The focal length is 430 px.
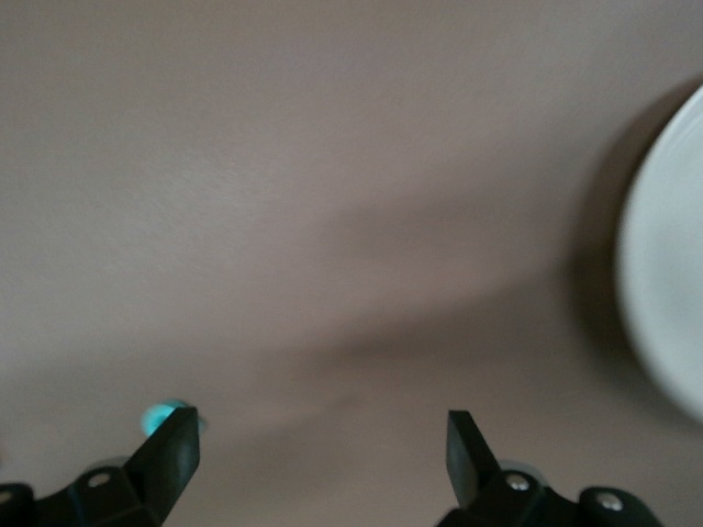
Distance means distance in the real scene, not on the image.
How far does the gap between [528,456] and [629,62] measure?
0.210m

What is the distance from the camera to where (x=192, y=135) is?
0.710 ft

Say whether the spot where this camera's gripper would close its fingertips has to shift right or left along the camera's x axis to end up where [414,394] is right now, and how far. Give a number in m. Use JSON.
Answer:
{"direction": "right", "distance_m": 0.044}

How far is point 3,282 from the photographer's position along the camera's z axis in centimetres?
23.2

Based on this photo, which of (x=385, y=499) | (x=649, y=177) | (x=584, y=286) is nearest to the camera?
(x=649, y=177)

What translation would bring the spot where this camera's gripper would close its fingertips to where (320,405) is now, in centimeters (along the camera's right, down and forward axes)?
(-0.8, 1.8, 7.1)

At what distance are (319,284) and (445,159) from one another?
0.091 m

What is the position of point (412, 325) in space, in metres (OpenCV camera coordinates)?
(0.031, 0.032, 0.227)

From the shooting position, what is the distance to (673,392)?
0.689ft

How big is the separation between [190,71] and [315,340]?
15.2 cm

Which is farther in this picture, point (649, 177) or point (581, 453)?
point (581, 453)

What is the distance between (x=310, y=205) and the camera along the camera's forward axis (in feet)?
0.720

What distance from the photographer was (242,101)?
213 millimetres

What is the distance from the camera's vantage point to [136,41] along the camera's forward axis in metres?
0.211

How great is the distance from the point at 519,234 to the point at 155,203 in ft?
0.622

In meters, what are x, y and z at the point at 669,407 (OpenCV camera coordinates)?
(0.170, 0.077, 0.228)

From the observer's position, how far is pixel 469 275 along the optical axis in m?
0.221

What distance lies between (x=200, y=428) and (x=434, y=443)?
0.434 feet

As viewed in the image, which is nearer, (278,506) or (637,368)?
(637,368)

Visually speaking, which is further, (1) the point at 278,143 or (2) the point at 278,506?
(2) the point at 278,506

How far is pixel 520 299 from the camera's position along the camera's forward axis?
222 millimetres

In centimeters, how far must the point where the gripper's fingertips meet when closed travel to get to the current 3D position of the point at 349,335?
6.9

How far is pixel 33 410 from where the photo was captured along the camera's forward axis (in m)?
0.242

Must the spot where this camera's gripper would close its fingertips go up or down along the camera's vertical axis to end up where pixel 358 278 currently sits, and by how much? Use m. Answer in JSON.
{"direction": "up", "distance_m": 0.053}

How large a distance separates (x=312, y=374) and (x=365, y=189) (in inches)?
4.10

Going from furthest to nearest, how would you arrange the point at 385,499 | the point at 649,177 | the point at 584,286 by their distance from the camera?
the point at 385,499 → the point at 584,286 → the point at 649,177

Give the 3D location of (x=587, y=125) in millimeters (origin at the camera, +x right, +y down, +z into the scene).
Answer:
(115, -69, 208)
